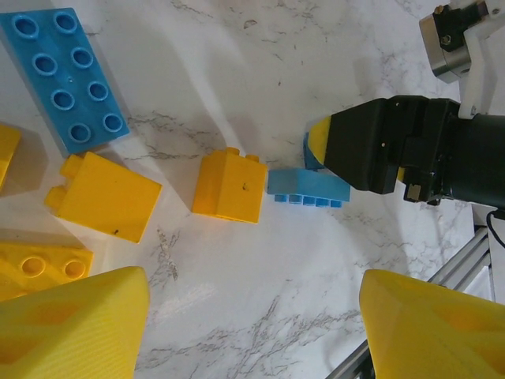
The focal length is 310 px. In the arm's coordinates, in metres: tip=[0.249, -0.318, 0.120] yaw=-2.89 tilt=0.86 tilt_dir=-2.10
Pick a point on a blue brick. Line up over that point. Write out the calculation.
Blue brick: at (48, 41)
Spot straight below the gripper: (137, 245)
Offset right in the picture ≈ -0.050 m
Offset up in the picture ≈ 0.098 m
Picture right, in the arm's axes = (cos(yaw), sin(yaw)) = (cos(-2.89), sin(-2.89)) = (-0.969, -0.249)
Picture up, in the arm's axes = (-sin(yaw), cos(yaw)) = (0.249, -0.969)
Move = offset right * picture right + offset up * picture up = -0.050 * (-0.969, -0.249) + 0.098 * (0.249, -0.969) = (0.073, -0.083) m
Target = tip + move = (0.249, -0.318) + (0.073, -0.083) = (0.322, -0.401) m
Distance to move = sqrt(0.073^2 + (-0.083)^2) = 0.111 m
Lined up before the move (within 0.02 m)? 0.111 >= 0.02, so no
